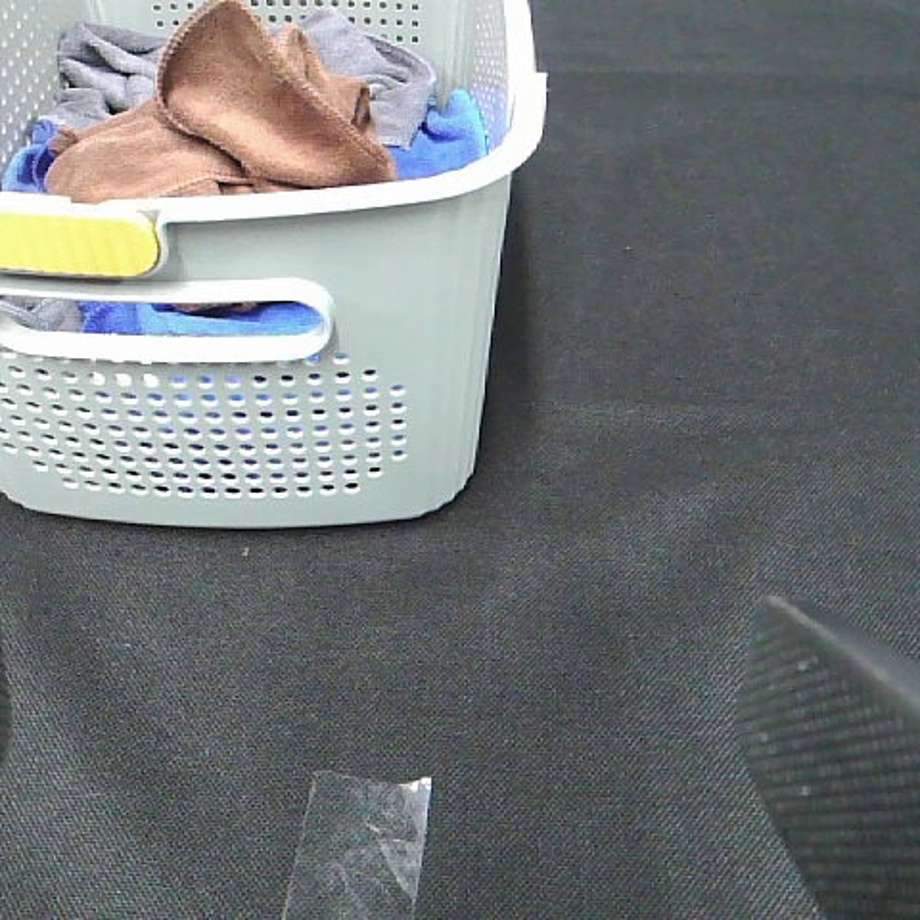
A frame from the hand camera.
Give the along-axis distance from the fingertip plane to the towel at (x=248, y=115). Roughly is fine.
14 inches

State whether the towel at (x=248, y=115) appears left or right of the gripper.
left

